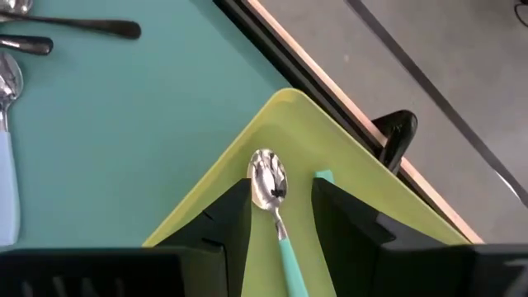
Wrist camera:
the yellow tray @ (x=292, y=128) vs the teal-handled spoon @ (x=266, y=172) gripper proximity = the teal-handled spoon
TCP approach offset of the dark handle @ (x=397, y=124) = 18.0 centimetres
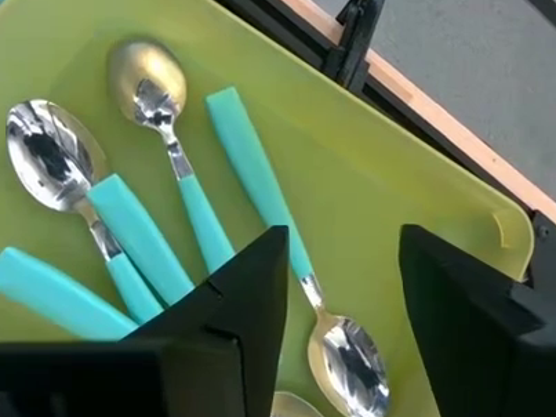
TCP approach offset of the teal handle @ (x=18, y=274) = 7.1 centimetres
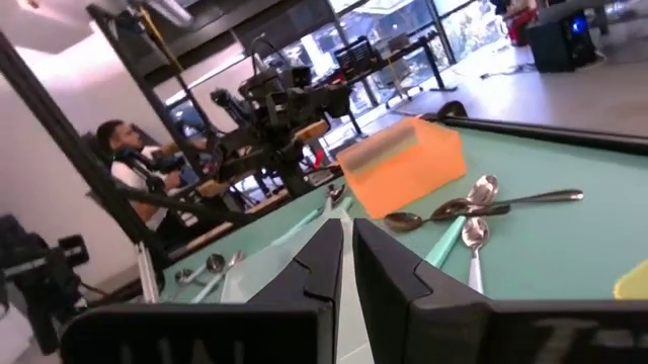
TCP approach offset of the yellow tray @ (x=631, y=287) = 6.1 centimetres
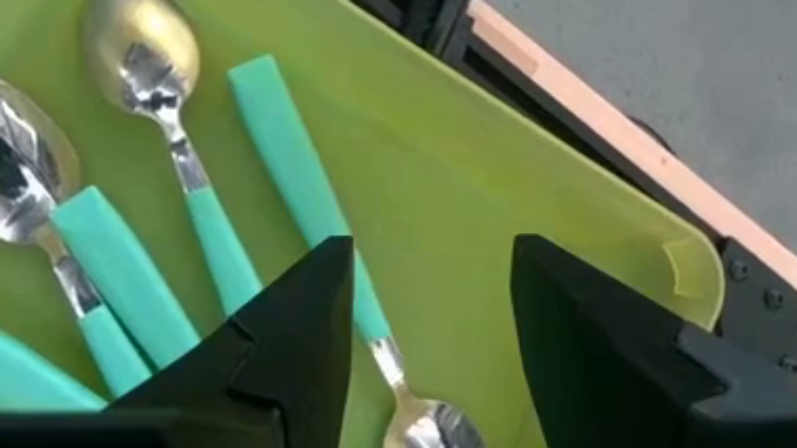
TCP approach offset of the silver spoon @ (x=5, y=158) = 9.8 centimetres
